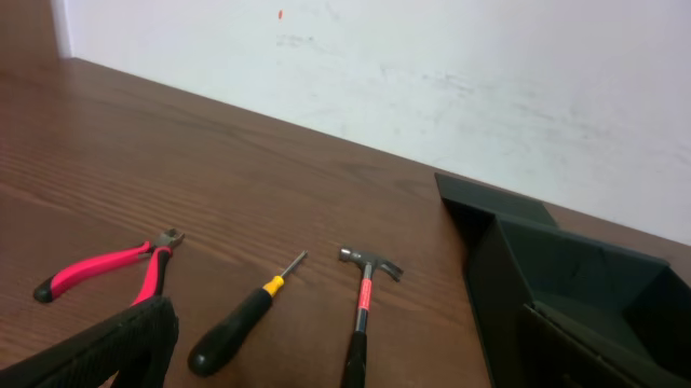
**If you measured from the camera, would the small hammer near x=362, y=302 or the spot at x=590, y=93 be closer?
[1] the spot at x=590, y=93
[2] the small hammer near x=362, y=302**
2

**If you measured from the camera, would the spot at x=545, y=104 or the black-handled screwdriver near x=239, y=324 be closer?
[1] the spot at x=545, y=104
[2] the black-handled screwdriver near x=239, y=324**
2

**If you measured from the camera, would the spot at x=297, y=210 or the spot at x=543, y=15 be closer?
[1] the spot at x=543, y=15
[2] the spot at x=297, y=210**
2

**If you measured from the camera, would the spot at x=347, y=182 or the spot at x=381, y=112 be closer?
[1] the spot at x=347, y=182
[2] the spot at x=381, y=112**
1

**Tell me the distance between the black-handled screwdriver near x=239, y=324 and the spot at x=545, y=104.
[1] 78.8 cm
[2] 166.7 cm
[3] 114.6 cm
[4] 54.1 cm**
4

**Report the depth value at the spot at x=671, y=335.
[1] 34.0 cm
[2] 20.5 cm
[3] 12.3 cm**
1

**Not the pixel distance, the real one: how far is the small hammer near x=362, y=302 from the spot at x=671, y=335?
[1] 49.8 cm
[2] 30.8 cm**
2

